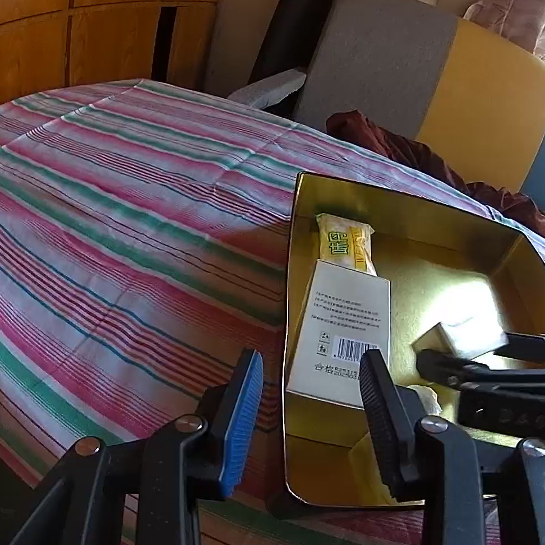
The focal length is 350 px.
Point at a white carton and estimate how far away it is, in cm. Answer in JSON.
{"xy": [349, 335], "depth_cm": 17.9}
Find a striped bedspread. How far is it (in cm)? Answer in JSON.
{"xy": [94, 234], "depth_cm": 25.6}
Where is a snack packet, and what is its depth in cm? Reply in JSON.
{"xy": [346, 243], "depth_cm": 28.7}
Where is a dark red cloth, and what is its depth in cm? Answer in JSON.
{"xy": [430, 156], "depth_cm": 59.8}
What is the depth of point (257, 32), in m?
1.11
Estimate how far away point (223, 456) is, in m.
0.07
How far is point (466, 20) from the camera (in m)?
0.78
